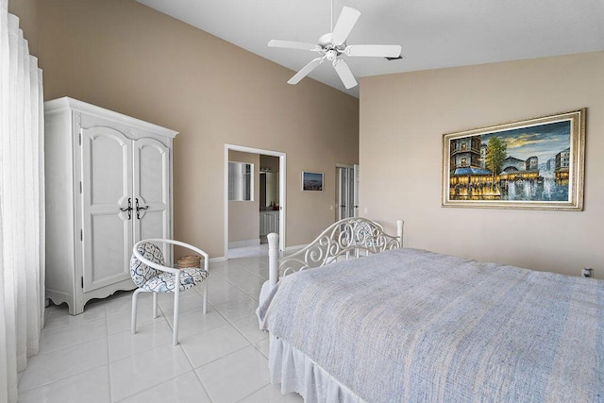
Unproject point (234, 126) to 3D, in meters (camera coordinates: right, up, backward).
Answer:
(-1.18, 1.30, -4.52)

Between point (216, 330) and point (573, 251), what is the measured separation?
12.5 feet

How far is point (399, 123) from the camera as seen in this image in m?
4.19

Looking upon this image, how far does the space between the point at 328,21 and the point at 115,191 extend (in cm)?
318

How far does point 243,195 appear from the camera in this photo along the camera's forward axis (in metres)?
5.80

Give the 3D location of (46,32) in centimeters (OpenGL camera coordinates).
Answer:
(-278, 184, -281)

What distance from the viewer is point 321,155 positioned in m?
5.98

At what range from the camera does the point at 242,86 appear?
15.0 ft

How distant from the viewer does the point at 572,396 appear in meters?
0.68

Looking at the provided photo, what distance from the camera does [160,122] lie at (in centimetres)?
374

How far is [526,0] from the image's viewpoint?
228cm

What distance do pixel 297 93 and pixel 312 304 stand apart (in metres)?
5.00

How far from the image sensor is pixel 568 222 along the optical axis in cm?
287

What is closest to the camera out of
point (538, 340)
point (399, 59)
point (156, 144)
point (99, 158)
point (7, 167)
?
point (538, 340)

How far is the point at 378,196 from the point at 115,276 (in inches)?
149

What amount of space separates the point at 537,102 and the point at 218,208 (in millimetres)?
4594

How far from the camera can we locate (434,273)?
1.68m

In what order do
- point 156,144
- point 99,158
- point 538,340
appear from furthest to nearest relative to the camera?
point 156,144 > point 99,158 > point 538,340

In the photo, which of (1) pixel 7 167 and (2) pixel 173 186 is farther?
(2) pixel 173 186

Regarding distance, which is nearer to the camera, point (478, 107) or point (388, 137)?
point (478, 107)

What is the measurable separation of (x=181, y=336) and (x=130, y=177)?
69.6 inches

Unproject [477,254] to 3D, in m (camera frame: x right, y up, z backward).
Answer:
(2.37, -0.72, -3.50)

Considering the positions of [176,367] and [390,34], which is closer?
[176,367]
